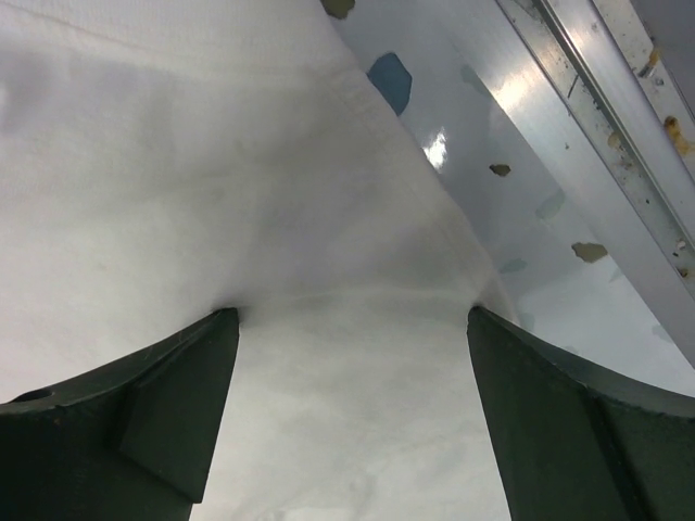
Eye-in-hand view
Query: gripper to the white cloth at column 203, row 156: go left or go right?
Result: Going by the photo, left.
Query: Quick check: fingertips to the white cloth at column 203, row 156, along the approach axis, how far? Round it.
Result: The white cloth at column 203, row 156 is 2 centimeters ahead.
